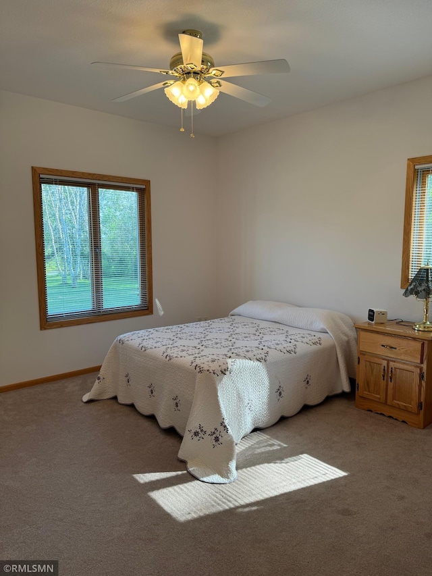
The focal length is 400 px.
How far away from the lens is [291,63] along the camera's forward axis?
2.91 m

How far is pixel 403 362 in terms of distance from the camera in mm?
2951

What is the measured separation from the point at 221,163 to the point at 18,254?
103 inches

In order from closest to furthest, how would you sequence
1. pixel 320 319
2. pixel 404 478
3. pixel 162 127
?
pixel 404 478 → pixel 320 319 → pixel 162 127

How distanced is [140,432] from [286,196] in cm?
279

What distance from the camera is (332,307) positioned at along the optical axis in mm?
3957

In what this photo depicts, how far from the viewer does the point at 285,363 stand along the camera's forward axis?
9.85ft

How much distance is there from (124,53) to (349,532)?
3128 millimetres

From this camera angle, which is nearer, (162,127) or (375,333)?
(375,333)

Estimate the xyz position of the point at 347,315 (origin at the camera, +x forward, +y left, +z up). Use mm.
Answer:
(3826, -1245, -256)

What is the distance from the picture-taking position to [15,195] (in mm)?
3592

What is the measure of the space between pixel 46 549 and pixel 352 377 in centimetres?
266

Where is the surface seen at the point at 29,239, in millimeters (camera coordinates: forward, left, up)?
(3686, 1705, 444)

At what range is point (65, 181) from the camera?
389 centimetres

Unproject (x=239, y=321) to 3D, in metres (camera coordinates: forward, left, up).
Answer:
(4.07, -0.23, -0.34)

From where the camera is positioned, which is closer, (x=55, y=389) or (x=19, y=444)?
(x=19, y=444)

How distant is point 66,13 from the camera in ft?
7.43

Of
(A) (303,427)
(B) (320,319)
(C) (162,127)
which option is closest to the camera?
(A) (303,427)

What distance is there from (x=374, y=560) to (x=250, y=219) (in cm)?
360

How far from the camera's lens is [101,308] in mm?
4238

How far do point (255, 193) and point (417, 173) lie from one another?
5.94 feet

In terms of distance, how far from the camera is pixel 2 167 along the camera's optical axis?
138 inches

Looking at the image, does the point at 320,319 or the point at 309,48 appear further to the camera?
the point at 320,319
